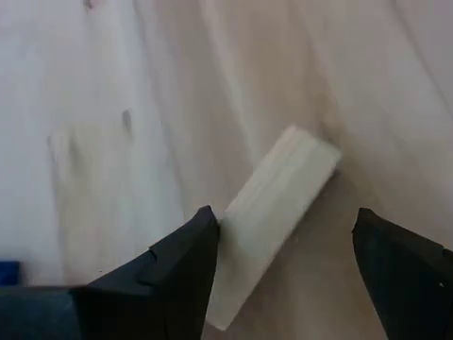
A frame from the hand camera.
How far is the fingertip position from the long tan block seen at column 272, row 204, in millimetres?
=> 9 millimetres in a straight line.
